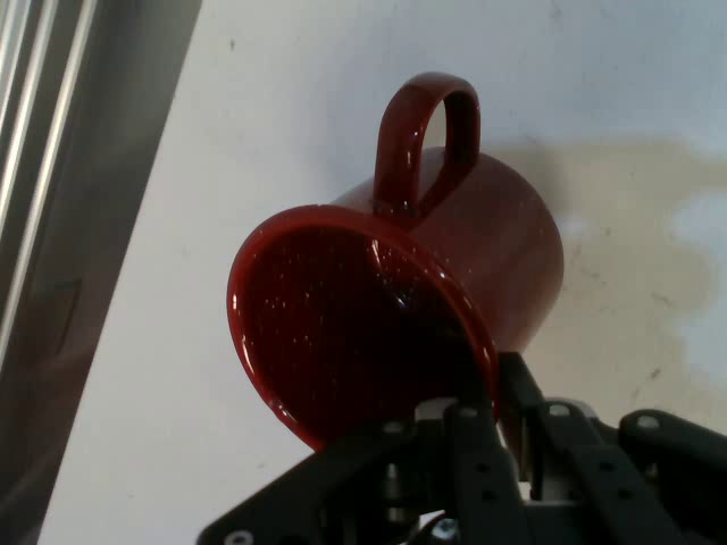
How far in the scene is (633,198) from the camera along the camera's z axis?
0.905 ft

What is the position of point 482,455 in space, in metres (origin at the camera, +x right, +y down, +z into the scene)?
(0.020, 0.031, 0.116)

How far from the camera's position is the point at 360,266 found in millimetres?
252

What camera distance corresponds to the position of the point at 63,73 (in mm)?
471

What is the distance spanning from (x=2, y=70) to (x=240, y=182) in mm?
199

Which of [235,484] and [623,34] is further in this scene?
[235,484]

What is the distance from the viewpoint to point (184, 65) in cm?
37.1

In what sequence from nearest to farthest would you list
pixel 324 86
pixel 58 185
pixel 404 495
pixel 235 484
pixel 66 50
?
pixel 404 495 < pixel 324 86 < pixel 235 484 < pixel 66 50 < pixel 58 185

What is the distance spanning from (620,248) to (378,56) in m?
0.137

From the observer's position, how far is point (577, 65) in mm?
278

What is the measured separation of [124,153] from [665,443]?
0.574 meters

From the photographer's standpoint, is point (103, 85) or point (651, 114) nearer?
point (651, 114)

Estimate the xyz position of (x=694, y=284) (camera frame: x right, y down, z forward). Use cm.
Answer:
(12.9, 0.5, 27.0)

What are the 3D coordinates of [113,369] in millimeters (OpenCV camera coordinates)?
(-158, 61, 434)

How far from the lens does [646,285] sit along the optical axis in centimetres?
27.8

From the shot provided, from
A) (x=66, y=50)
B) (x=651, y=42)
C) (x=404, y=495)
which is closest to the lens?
(x=404, y=495)

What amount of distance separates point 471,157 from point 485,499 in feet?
0.417

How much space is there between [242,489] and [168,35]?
13.90 inches

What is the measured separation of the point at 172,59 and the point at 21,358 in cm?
29.3

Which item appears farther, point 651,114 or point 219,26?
point 219,26

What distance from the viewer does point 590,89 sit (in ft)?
0.910

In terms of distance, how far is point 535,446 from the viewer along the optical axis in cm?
14.0

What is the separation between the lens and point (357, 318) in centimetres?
24.9
